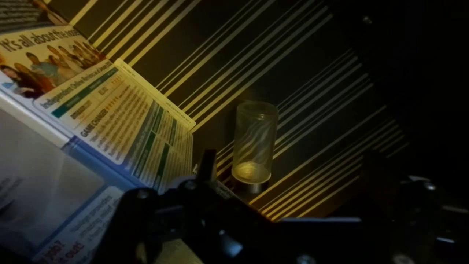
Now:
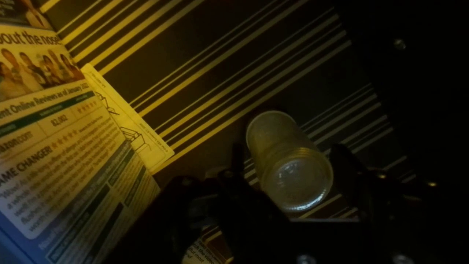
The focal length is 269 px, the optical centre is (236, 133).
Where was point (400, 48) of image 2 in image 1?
[367, 23]
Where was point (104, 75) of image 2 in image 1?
[132, 66]
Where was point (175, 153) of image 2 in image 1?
[196, 123]
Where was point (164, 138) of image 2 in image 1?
[186, 112]
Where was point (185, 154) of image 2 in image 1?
[204, 124]
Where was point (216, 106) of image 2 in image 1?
[226, 82]
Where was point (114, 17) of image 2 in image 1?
[135, 17]
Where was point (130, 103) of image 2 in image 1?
[156, 87]
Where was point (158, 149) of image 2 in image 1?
[183, 122]
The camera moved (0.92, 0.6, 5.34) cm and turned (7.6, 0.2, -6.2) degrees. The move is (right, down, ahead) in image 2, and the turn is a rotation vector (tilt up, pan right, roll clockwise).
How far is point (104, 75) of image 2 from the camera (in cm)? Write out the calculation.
Same point in image 1: (132, 66)
Lens distortion: small
With the camera's turn undone = (132, 66) rotated by (-7.6, -0.2, 6.2) degrees = (139, 92)
Shift in x = 139 - 104 = 35 px
Pixels from centre = 139 - 236 = -97 px
Depth = (focal length * move right - pixels from centre * move ahead) / shift = (269 * 0.92 - (-97) * 5.34) / 35 = (247.48 - (-517.98)) / 35 = 765.46 / 35 = 21.9 cm
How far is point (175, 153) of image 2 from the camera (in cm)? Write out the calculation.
Same point in image 1: (196, 123)
Lens distortion: small
With the camera's turn undone = (196, 123) rotated by (-7.6, -0.2, 6.2) degrees = (194, 154)
Shift in x = 194 - 175 = 19 px
Pixels from centre = 194 - 236 = -42 px
Depth = (focal length * move right - pixels from centre * move ahead) / shift = (269 * 0.92 - (-42) * 5.34) / 19 = (247.48 - (-224.28)) / 19 = 471.76 / 19 = 24.8 cm
